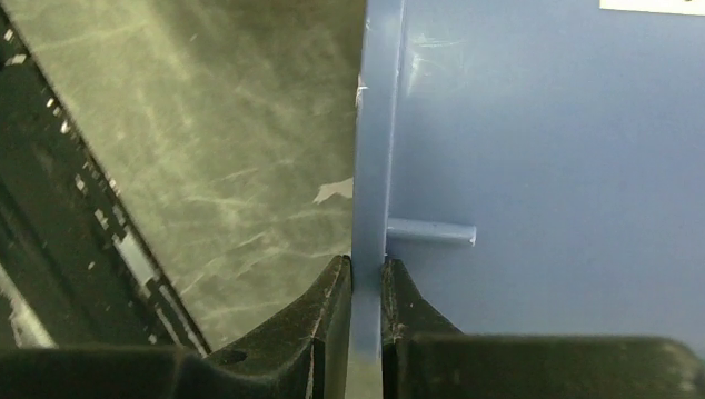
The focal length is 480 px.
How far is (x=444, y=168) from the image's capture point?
0.152 meters

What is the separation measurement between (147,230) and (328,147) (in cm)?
12.6

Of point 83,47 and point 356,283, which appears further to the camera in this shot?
point 83,47

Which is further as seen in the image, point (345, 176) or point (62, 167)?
point (345, 176)

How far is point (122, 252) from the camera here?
0.927 feet

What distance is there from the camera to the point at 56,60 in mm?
274

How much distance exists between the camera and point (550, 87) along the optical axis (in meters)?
0.150

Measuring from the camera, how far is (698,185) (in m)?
0.148

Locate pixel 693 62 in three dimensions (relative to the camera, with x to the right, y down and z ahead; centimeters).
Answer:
(10.7, -4.3, 14.3)

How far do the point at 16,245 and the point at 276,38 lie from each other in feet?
0.627

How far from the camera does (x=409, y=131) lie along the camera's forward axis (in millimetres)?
149

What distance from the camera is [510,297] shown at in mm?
163

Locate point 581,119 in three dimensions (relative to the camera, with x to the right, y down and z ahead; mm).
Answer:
(73, -26, 150)

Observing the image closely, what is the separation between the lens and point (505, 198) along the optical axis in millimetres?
156

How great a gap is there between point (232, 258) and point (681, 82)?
25.4 centimetres

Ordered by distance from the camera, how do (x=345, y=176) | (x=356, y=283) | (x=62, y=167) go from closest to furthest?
(x=356, y=283)
(x=62, y=167)
(x=345, y=176)

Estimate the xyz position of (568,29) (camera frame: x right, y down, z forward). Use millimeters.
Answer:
(68, -53, 147)

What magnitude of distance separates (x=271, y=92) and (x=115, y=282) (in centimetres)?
14.9

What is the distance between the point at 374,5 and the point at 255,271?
217mm

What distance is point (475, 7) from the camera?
5.91 inches

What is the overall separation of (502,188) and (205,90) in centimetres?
21.5

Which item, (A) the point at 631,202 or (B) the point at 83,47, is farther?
(B) the point at 83,47

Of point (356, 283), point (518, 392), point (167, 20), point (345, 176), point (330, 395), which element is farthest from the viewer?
point (345, 176)
